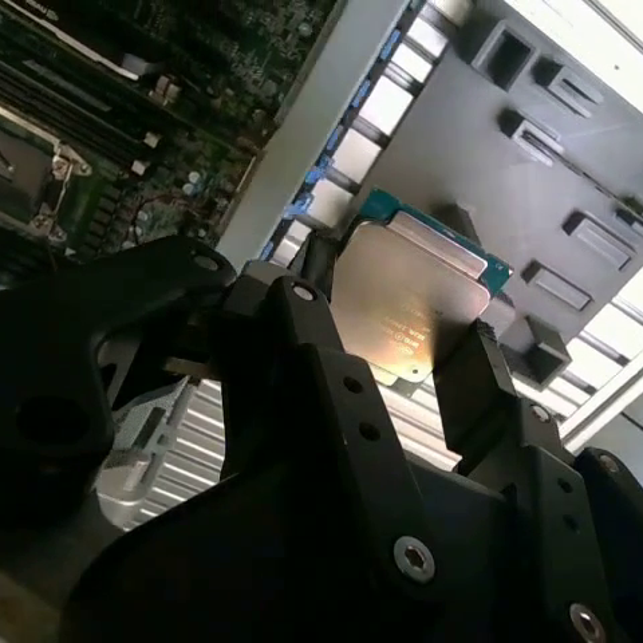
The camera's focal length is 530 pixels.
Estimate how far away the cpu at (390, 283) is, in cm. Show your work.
True span: about 4.0 cm
Endpoints: (340, 251), (461, 328)
Span in the image = sqrt((461 - 340)^2 + (328 - 251)^2) = 143 px
Distance from the camera = focal length * true span / span in the image = 530 * 4.0 / 143 = 14.8 cm
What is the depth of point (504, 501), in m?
0.090
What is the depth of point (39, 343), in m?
0.069
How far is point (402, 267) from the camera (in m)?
0.136
